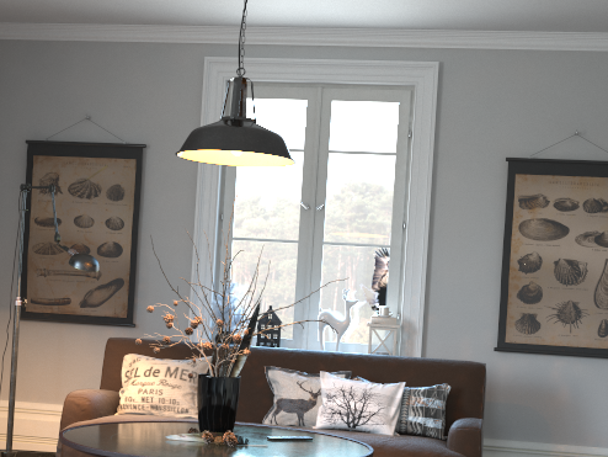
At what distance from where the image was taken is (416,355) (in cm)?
643

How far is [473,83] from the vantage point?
654 cm

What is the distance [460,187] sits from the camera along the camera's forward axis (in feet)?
21.3

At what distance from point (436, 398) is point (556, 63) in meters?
2.16

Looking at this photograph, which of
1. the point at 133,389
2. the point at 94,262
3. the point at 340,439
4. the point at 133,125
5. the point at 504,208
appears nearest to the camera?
the point at 340,439

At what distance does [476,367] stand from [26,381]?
2893 mm

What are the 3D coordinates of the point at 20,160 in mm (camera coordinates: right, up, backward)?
(-1804, 427, -6992)

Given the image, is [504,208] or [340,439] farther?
[504,208]

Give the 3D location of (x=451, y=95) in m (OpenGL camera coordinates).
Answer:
(0.87, 0.79, -6.56)

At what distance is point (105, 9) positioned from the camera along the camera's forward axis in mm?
6527

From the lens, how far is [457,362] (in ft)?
19.3

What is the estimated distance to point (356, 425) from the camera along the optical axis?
218 inches

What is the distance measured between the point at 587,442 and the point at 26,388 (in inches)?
137

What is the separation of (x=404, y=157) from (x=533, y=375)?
4.94 ft

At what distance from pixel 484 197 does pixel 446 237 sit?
32 cm

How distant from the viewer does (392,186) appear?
21.7 feet

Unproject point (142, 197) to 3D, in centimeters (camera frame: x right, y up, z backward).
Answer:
(-101, 19, -684)

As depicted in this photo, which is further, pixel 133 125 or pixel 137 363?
pixel 133 125

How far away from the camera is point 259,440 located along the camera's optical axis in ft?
15.1

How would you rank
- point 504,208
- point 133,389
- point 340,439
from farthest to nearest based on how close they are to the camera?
1. point 504,208
2. point 133,389
3. point 340,439

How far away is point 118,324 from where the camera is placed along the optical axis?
6752 mm

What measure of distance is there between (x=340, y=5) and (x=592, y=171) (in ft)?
5.69

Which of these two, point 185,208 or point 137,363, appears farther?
point 185,208
